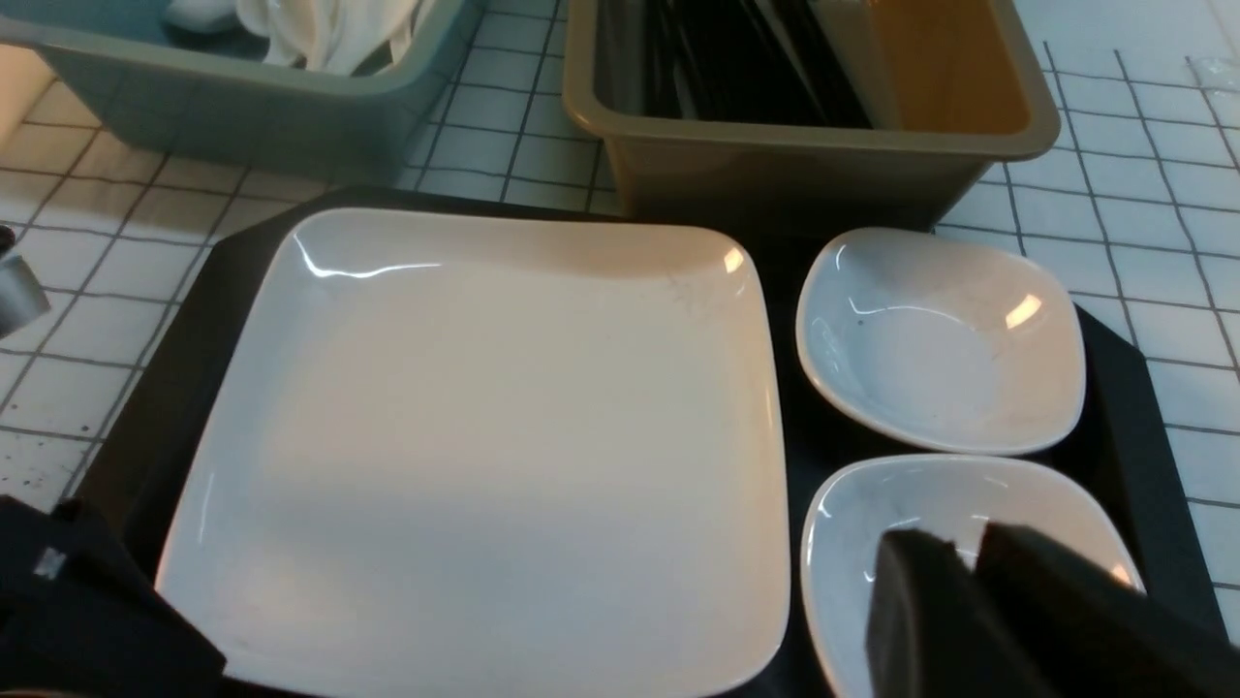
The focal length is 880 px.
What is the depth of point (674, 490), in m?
0.375
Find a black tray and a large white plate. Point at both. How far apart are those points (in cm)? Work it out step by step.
Black tray: pixel (1114, 387), depth ≈ 39.2 cm
Large white plate: pixel (484, 456), depth ≈ 38.3 cm
Gap across the image ≈ 28.0 cm
Depth gap = 39.2 - 38.3 = 0.9 cm
Distance = sqrt(gap across the image^2 + depth gap^2) = sqrt(28.0^2 + 0.9^2) = 28.0 cm
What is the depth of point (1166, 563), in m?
0.339
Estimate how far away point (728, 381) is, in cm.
40.8
